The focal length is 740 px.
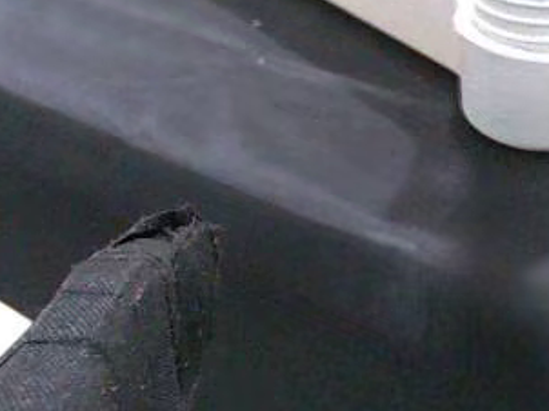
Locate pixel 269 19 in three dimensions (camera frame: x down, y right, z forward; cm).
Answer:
(-6.9, -0.1, 27.2)

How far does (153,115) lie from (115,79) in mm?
28

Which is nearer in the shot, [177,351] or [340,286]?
[177,351]

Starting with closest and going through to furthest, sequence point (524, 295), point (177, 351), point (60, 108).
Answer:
point (177, 351)
point (524, 295)
point (60, 108)

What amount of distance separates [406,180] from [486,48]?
0.137 ft

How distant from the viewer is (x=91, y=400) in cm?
7.2

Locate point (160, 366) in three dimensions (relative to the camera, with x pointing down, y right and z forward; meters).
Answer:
(0.018, -0.012, 0.087)

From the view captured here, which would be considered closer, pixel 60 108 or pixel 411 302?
pixel 411 302

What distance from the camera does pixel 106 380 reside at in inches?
2.95

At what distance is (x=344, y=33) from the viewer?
0.258 m

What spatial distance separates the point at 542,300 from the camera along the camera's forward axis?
0.161 meters

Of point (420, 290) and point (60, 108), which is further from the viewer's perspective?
point (60, 108)

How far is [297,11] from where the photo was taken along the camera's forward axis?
0.273 meters

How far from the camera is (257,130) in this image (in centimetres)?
22.2

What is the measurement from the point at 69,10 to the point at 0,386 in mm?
247

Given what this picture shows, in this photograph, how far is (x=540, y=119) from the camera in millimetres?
189

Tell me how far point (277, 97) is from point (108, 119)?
52 millimetres

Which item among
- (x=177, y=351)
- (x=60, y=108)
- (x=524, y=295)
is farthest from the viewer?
(x=60, y=108)

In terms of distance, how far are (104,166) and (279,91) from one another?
0.058 meters

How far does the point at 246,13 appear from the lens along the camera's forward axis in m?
0.276

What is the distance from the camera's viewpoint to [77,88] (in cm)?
25.1

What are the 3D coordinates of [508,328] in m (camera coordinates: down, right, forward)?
(0.028, 0.053, 0.163)
